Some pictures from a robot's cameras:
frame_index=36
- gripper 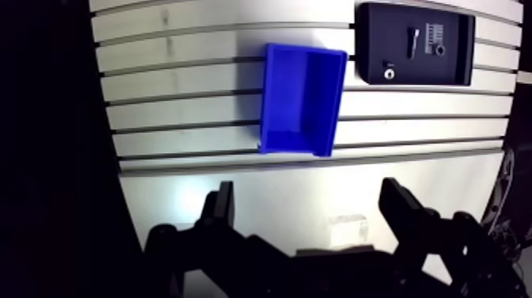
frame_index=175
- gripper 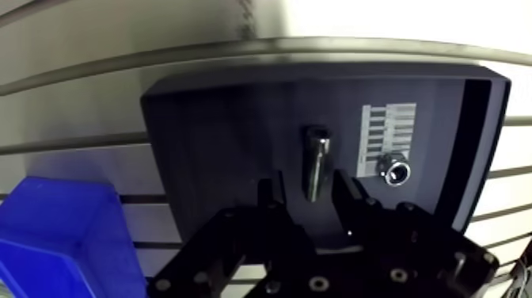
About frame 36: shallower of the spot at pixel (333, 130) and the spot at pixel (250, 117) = The spot at pixel (333, 130)
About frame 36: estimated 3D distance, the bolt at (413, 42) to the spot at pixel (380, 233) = 384 mm
